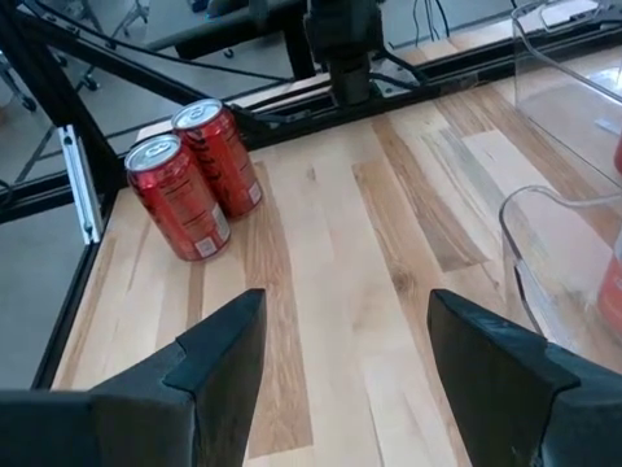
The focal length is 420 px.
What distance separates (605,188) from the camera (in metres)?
0.388

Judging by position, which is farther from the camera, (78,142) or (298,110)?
(298,110)

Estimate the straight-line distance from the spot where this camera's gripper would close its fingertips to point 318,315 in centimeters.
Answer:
25.6

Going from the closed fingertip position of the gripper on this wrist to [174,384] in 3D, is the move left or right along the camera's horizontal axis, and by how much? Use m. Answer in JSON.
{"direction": "left", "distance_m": 0.029}

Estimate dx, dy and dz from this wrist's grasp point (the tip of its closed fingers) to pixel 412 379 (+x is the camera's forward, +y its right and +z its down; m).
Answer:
(0.191, 0.063, 0.085)

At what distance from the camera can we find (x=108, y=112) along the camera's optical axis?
3169mm

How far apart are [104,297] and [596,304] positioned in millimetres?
450

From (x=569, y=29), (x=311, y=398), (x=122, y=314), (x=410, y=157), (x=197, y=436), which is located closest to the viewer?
(x=197, y=436)

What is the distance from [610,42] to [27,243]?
246.5 centimetres

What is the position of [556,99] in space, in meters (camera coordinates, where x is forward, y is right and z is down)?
(0.503, 0.293, -0.160)

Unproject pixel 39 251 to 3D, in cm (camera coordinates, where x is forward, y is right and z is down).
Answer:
(206.5, -135.2, 8.7)

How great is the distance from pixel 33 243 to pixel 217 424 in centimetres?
250.3

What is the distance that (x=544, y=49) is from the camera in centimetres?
55.6

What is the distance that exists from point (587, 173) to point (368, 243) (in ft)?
0.729

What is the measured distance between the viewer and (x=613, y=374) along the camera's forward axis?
0.064 metres

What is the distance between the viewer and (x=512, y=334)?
0.256 ft

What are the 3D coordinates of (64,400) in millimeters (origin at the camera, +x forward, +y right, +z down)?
(34, -21, 14)

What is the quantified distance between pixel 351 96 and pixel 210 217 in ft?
0.890

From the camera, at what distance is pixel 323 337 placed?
13.47 inches

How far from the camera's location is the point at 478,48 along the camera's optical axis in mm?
603

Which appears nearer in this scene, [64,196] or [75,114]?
[75,114]

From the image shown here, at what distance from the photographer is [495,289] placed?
0.338m

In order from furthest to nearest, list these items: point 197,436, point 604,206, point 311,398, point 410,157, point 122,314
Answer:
point 410,157 > point 122,314 > point 604,206 > point 311,398 > point 197,436

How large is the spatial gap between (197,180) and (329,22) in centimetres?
25.6

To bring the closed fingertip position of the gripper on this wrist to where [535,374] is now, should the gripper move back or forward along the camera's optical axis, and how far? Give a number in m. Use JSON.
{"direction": "back", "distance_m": 0.045}

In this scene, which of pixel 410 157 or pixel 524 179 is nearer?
pixel 524 179

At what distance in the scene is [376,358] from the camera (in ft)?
1.044
